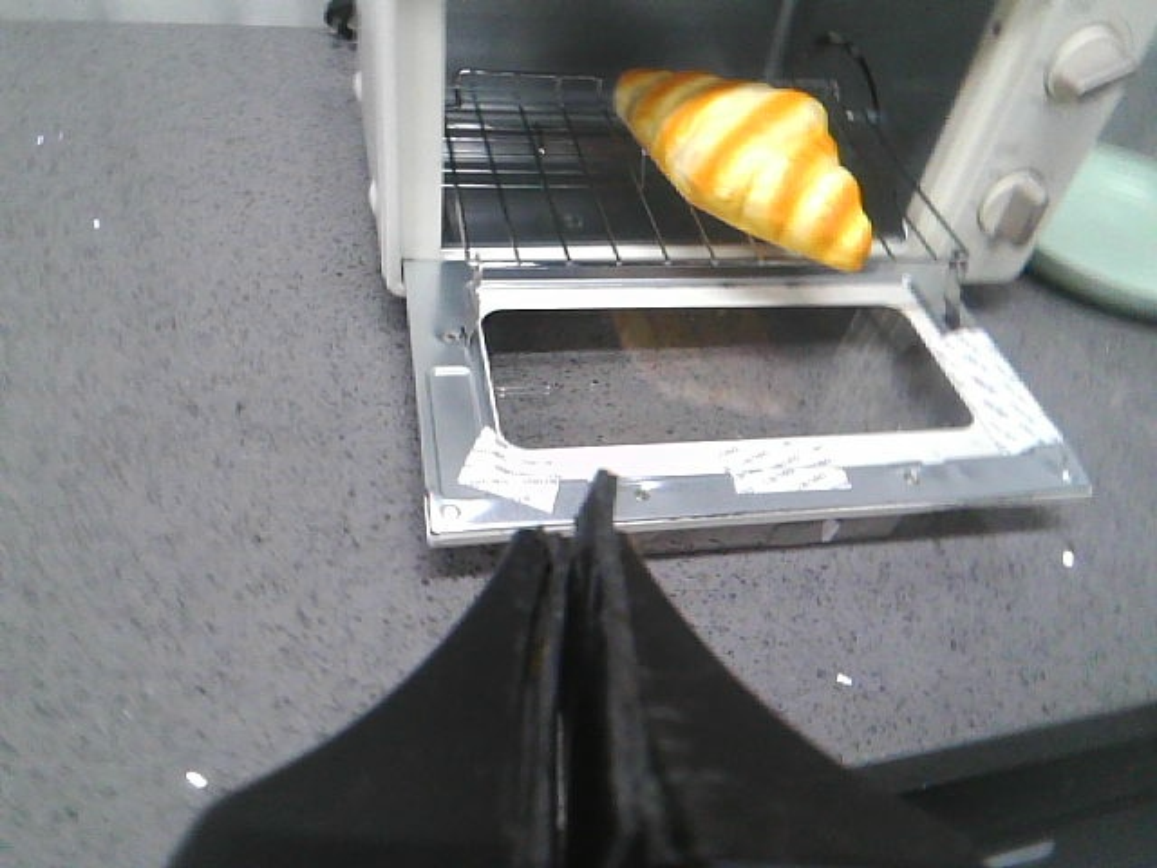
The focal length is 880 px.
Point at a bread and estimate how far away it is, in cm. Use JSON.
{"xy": [745, 149], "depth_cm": 39.7}
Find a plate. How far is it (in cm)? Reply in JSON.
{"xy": [1098, 243], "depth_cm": 60.8}
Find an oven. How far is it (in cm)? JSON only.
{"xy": [769, 398], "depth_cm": 45.1}
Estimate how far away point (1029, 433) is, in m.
0.400
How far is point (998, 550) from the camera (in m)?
0.397
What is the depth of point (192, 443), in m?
0.379
